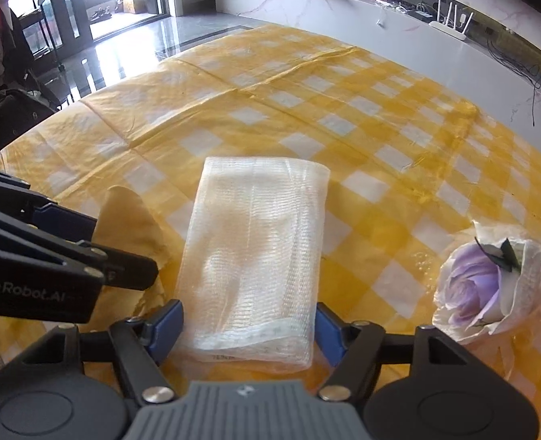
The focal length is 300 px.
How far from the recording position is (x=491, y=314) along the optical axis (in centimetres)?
11.0

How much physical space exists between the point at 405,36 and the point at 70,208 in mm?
1638

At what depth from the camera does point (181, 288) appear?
0.161m

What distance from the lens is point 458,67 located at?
1138 millimetres

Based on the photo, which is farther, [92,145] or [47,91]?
[47,91]

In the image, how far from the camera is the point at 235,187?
18.3 cm

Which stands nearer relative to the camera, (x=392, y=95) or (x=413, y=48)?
(x=392, y=95)

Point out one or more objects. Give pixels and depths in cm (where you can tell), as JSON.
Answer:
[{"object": "white mesh pouch", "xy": [252, 271]}, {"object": "purple fabric rose", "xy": [493, 279], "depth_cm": 11.4}]

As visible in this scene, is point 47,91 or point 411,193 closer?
point 411,193

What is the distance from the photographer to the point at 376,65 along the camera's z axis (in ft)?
1.257

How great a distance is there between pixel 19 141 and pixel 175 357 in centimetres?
32.3

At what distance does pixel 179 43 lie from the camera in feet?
4.940

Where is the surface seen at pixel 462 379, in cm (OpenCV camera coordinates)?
(4.6, 3.6, 5.2)

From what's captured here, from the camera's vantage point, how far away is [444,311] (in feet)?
0.478

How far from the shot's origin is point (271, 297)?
0.153 meters

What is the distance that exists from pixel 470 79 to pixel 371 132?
1.388m

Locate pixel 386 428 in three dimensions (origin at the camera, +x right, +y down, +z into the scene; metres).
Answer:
(0.023, 0.039, 0.044)

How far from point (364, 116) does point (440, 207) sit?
0.125m
